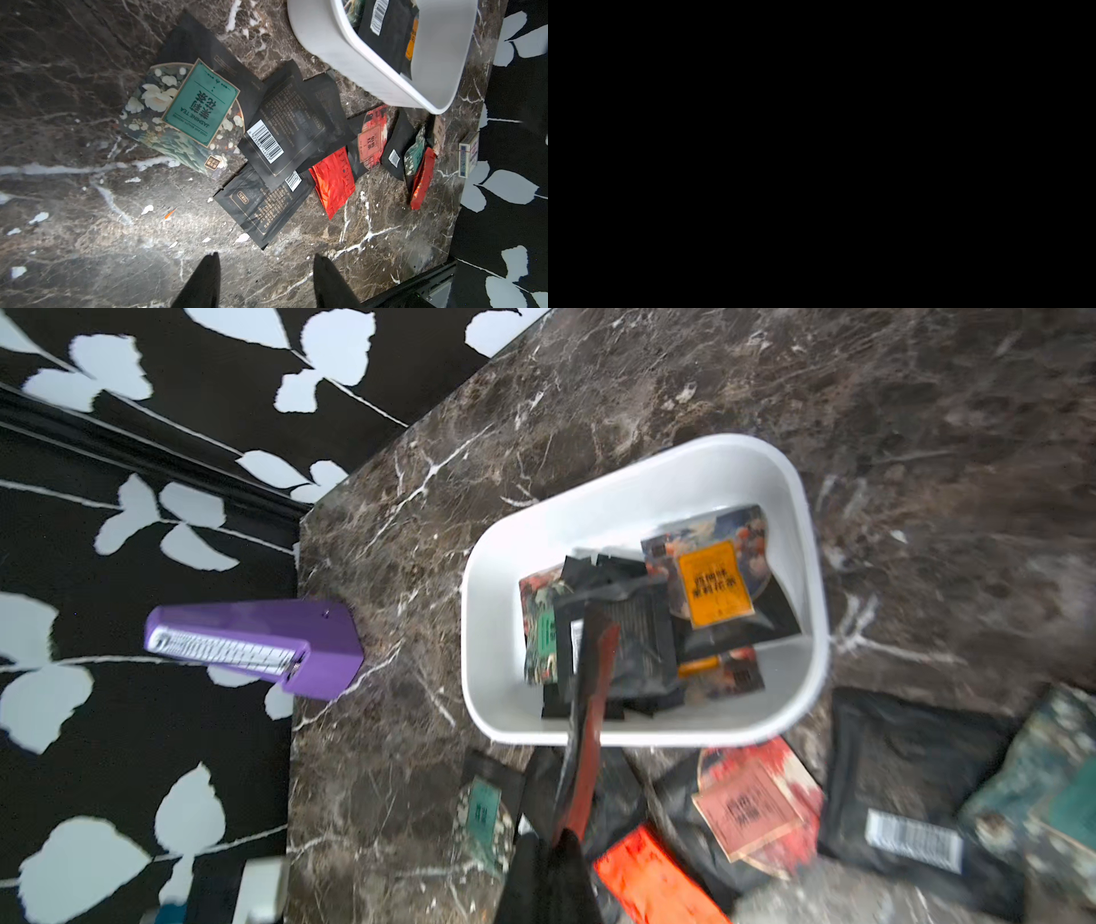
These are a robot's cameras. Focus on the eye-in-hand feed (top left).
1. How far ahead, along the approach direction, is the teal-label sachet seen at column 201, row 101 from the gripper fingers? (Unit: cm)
about 8.7 cm
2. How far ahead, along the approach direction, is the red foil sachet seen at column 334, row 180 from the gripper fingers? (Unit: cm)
about 12.9 cm
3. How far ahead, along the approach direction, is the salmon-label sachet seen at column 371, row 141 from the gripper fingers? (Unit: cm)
about 18.6 cm
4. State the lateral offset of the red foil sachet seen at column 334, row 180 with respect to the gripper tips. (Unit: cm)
right 7.1 cm
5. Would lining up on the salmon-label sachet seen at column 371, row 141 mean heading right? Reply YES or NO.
YES
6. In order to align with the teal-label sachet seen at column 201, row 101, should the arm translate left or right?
left
